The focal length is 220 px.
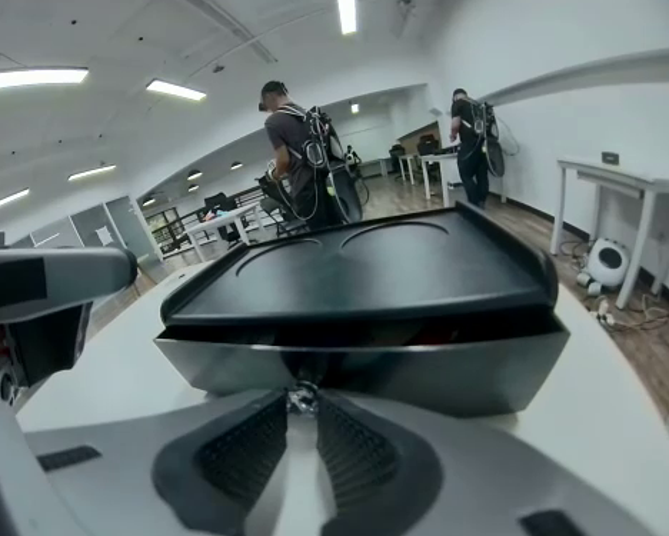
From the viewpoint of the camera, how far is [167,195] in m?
4.59

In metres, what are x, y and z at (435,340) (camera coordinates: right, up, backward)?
(0.056, -0.039, -0.112)

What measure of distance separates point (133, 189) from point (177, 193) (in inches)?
49.45

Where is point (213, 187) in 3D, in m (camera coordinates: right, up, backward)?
(-2.954, 2.056, -4.743)

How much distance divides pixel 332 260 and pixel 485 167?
3102 millimetres

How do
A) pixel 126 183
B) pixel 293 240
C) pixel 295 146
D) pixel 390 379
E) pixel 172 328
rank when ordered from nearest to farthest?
pixel 390 379 < pixel 172 328 < pixel 293 240 < pixel 295 146 < pixel 126 183

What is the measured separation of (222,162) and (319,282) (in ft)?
18.48

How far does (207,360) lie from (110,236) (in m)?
6.56

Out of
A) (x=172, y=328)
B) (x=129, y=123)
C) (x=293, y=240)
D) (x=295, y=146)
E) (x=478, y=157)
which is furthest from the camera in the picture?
(x=129, y=123)

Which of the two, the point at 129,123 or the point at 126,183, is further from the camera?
the point at 126,183

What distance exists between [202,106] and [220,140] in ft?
2.72

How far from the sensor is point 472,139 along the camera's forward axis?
2121 mm

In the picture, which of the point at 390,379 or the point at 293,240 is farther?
the point at 293,240

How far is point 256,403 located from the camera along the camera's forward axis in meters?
0.08

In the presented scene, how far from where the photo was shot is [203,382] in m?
0.13

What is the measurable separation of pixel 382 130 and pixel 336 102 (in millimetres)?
1965

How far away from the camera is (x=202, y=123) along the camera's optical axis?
353.7cm

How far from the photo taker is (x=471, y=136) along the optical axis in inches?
83.31

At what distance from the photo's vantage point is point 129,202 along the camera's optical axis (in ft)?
13.58

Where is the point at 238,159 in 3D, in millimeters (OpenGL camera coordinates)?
(-2172, 2574, -4457)

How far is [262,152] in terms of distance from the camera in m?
4.46

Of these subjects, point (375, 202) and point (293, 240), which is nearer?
point (293, 240)

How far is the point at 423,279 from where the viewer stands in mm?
111
